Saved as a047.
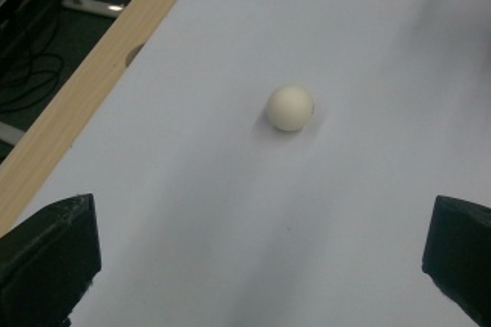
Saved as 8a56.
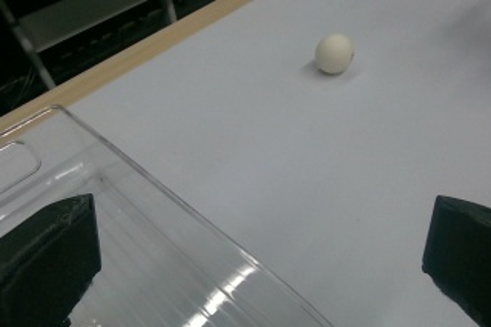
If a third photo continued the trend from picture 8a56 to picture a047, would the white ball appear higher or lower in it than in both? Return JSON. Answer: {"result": "lower"}
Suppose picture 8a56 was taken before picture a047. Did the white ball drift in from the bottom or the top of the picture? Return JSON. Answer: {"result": "the top"}
